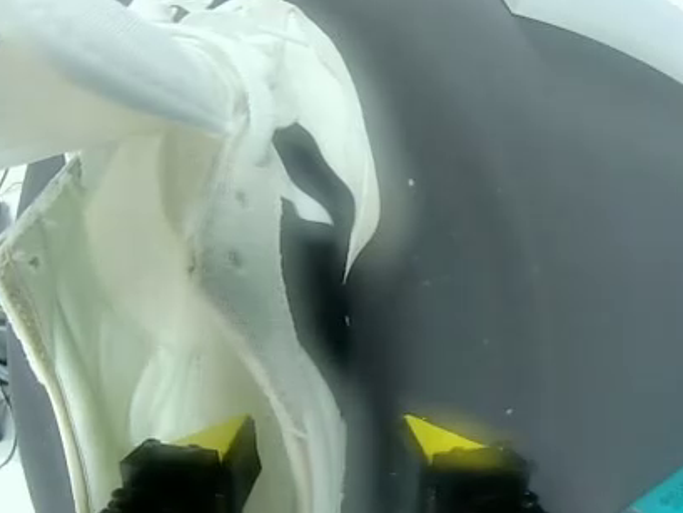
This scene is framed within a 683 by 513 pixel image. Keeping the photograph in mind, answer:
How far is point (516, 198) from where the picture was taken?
0.588 feet

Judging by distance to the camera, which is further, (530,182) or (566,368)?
(530,182)

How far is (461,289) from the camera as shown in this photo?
16.5cm

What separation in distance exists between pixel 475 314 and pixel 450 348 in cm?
2.1

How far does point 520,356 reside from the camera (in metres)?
0.158

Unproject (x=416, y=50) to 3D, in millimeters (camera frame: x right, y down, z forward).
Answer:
(51, -139, 205)

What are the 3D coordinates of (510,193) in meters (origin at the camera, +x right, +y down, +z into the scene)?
(0.094, -0.037, 0.180)

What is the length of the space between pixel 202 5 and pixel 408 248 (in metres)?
0.249

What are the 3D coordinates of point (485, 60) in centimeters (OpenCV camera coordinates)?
(10.0, -13.9, 20.6)

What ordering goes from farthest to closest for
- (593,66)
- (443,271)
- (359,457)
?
1. (593,66)
2. (443,271)
3. (359,457)

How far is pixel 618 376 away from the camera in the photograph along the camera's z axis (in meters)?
0.156

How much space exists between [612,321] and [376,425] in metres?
0.154

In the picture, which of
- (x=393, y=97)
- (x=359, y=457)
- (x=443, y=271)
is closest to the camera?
(x=359, y=457)

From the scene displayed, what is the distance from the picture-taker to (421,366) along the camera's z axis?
0.156m

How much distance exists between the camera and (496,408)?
151 millimetres

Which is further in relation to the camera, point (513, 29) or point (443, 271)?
point (513, 29)

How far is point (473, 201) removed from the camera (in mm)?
177

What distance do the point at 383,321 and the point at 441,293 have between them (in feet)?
0.104

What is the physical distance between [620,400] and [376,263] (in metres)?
0.176

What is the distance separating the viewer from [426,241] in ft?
0.561

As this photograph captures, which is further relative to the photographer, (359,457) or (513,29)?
(513,29)

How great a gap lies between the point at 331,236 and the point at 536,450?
0.516ft

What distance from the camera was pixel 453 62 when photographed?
20.4 cm
